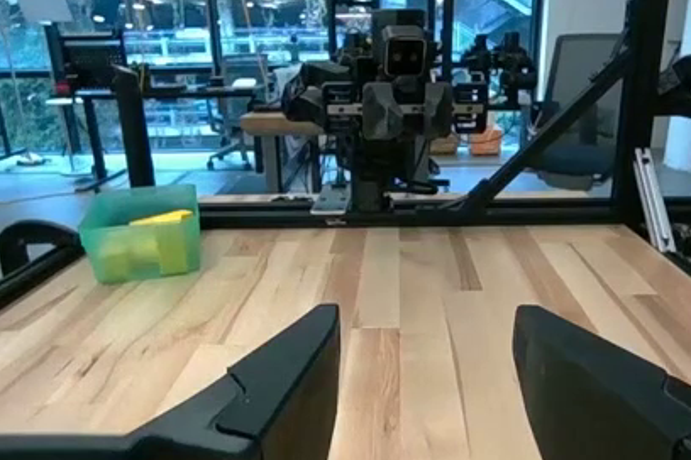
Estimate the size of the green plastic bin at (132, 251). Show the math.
Physical span ≈ 11.5 cm
Edges: (81, 240), (199, 228)
Span in the image = √((199 - 81)² + (240 - 228)²) = 119 px
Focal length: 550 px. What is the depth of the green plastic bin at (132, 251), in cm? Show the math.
Distance = focal length · physical span / span in the image = 550 · 11.5 / 119 = 53.2 cm
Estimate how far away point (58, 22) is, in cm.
323.6
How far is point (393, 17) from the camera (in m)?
0.59
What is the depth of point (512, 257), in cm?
54.3
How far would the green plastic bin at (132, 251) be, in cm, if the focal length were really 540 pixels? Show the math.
Distance = focal length · physical span / span in the image = 540 · 11.5 / 119 = 52.2 cm
